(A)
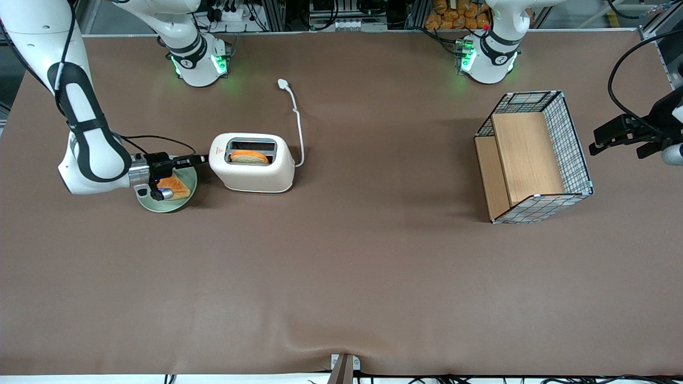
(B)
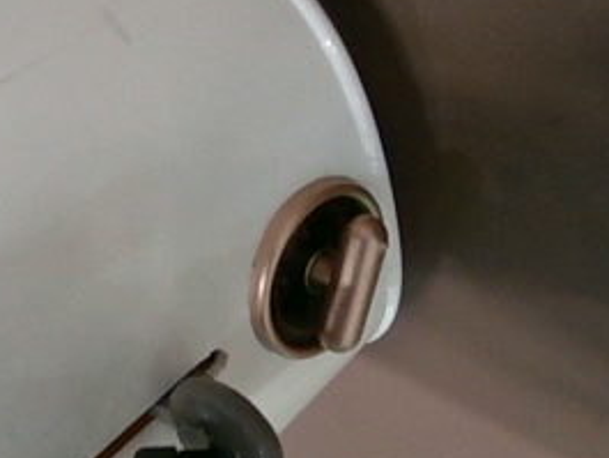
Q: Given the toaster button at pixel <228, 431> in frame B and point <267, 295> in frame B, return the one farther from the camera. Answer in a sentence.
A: Point <267, 295> in frame B is the more distant one.
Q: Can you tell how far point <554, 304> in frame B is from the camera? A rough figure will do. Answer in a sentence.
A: Point <554, 304> in frame B sits about 8 inches away.
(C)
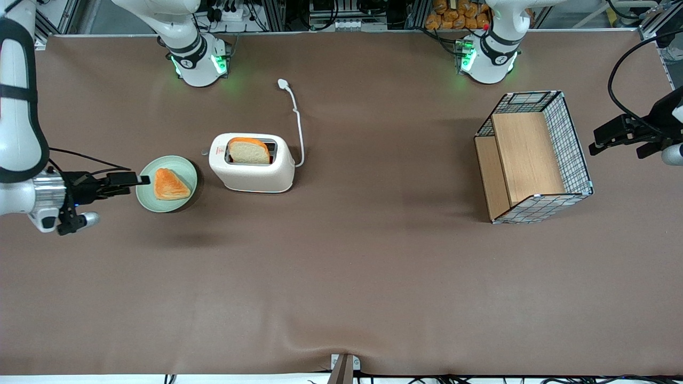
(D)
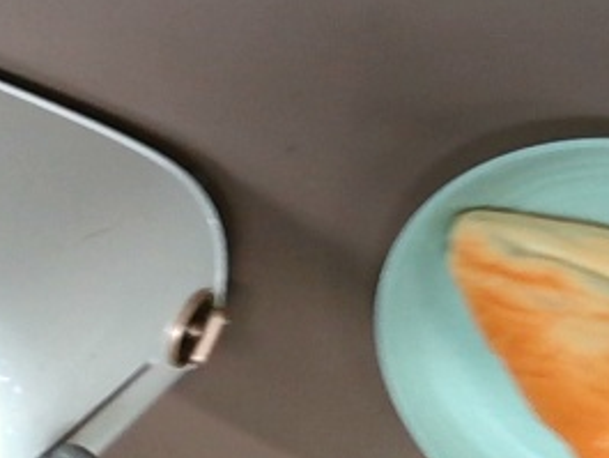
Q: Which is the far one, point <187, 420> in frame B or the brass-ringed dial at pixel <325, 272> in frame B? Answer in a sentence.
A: The brass-ringed dial at pixel <325, 272> in frame B is farther.
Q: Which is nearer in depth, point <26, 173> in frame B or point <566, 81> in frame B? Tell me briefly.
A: Closer: point <26, 173> in frame B
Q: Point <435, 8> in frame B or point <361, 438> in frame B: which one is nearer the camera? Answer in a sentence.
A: The nearer one is point <435, 8> in frame B.
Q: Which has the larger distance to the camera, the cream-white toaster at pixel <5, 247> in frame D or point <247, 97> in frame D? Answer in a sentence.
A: My answer is point <247, 97> in frame D.
